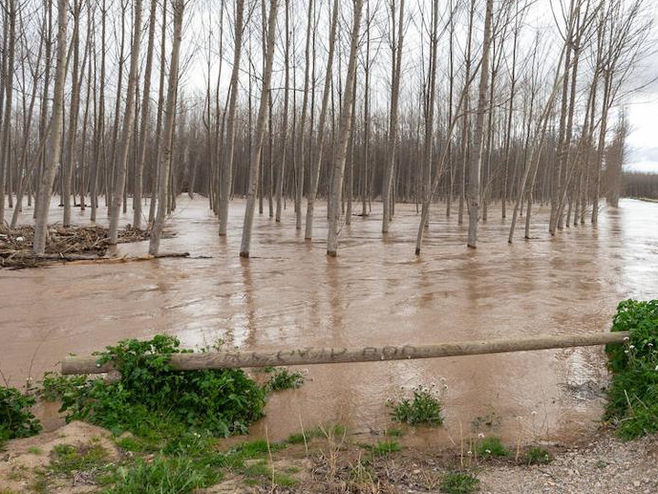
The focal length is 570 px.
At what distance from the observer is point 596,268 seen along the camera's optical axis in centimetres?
1121

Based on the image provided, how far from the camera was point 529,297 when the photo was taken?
8.45 m

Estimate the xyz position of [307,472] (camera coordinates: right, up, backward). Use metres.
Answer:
(-0.11, -1.36, -3.67)

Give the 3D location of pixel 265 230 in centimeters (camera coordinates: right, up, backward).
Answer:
(-188, 56, -1809)

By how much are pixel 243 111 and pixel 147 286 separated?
37653 millimetres

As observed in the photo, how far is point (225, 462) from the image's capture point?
3.77 meters

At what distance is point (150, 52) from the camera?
528 inches

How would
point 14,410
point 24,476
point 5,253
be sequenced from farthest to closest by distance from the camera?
point 5,253 → point 14,410 → point 24,476

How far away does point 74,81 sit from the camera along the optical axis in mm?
16779

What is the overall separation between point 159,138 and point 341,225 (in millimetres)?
6617

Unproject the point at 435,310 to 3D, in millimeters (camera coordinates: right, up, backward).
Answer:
(1467, -843, -7752)

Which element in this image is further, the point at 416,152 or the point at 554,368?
the point at 416,152

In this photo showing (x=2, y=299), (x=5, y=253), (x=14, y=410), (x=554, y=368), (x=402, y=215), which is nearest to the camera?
(x=14, y=410)

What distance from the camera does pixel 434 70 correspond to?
1618cm

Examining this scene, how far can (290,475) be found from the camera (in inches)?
143

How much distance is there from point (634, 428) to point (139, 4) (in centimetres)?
1146

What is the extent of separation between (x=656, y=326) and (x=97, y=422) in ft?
14.9

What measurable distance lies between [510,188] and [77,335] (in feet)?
127

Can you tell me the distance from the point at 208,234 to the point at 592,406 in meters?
13.5

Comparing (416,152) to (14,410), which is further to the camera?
(416,152)

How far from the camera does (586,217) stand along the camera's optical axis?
28301mm

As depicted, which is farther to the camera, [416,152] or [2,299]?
[416,152]

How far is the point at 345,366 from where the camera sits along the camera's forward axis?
18.5 feet
